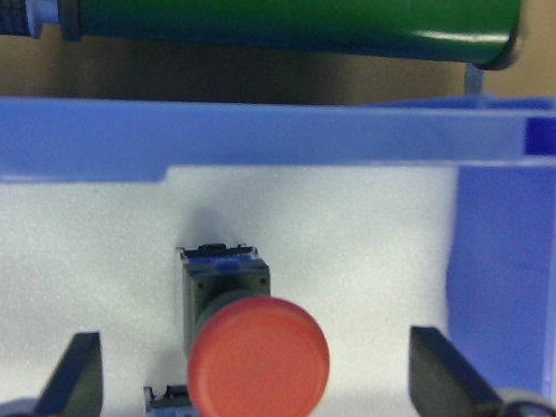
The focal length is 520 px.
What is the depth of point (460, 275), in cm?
23.4
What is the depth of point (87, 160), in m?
0.094
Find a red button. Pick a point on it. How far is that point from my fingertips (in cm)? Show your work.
Where the fingertips would meet: pixel (252, 343), depth ≈ 16.0 cm
Red button: pixel (260, 361), depth ≈ 16.5 cm
Forward = object depth − fingertip depth = 16.5 − 16.0 = 0.5 cm
Right of the fingertips ≈ 0.3 cm
Down from the fingertips ≈ 0.7 cm
Total distance = √(forward² + right² + down²) = √(0.5² + 0.3² + 0.7²) = 0.9 cm
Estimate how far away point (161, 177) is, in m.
0.097
